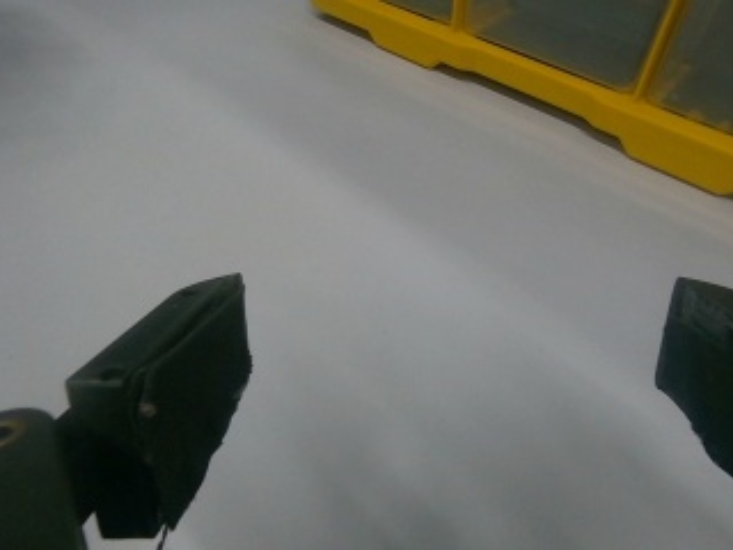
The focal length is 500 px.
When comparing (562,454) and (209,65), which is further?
(209,65)

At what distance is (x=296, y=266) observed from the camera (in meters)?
0.21

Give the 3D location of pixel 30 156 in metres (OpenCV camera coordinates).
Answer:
(-0.173, -0.061, 0.270)

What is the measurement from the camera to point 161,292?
0.21 m

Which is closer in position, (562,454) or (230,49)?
(562,454)

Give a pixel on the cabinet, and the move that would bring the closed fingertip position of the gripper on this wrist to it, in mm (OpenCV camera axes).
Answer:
[722, 127], offset (156, -78, 117)

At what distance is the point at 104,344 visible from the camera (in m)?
0.19

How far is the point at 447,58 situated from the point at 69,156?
22.3 centimetres

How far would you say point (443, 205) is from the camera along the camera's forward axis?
23.6 centimetres

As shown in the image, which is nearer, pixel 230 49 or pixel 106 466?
pixel 106 466

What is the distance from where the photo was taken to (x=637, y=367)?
6.85 inches

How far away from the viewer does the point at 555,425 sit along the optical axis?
0.529 feet

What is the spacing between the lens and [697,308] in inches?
3.12

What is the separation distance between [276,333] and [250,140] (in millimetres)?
130

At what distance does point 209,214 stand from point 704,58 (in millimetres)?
242

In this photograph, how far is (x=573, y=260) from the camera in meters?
0.21

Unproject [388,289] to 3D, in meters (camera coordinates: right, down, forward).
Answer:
(0.009, 0.006, 0.203)

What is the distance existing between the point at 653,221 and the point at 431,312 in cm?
12.1
